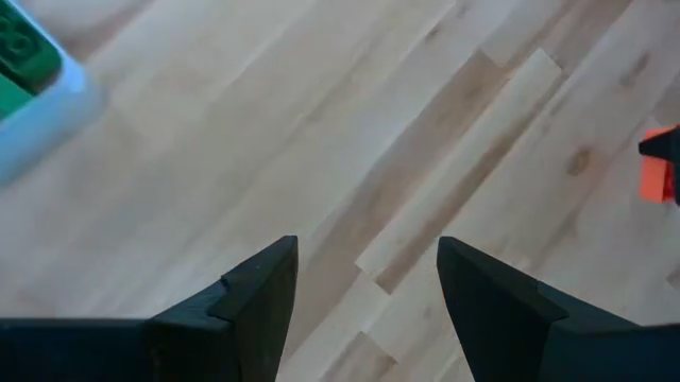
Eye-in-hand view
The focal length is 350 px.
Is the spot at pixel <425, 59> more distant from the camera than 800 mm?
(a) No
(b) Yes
(a) No

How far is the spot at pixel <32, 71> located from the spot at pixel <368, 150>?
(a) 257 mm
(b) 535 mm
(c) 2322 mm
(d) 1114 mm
(a) 257 mm

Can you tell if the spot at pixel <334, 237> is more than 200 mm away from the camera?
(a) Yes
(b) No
(a) Yes

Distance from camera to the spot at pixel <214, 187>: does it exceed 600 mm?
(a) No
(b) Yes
(a) No

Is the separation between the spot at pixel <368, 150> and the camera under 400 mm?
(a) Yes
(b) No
(a) Yes

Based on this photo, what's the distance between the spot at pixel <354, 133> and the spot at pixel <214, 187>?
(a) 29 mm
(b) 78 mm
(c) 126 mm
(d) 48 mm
(c) 126 mm

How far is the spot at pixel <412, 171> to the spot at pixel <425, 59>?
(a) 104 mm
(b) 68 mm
(a) 104 mm

